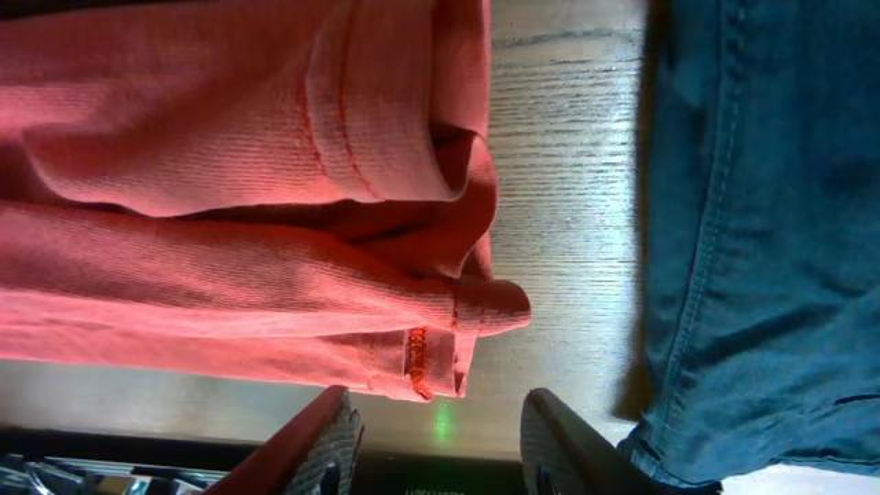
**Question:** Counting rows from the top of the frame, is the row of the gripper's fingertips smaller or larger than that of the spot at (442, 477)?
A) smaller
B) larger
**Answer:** A

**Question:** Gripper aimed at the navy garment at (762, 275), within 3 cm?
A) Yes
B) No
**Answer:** B

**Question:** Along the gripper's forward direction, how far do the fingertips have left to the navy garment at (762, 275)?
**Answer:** 1.0 cm

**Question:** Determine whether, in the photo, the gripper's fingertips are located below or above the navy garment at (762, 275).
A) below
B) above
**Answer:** A

